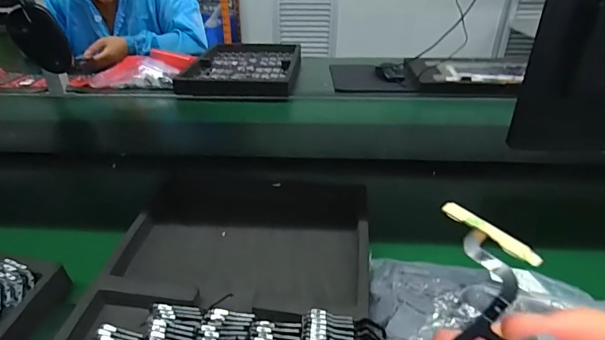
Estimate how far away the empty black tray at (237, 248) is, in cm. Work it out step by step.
Opposite edges: (106, 268), (367, 285)
Real size: about 33.2 cm
Size in pixels = sqrt((367 - 106)^2 + (285 - 268)^2) = 262 px
Focal length: about 400 px
Depth = focal length * real size / size in pixels = 400 * 33.2 / 262 = 50.7 cm
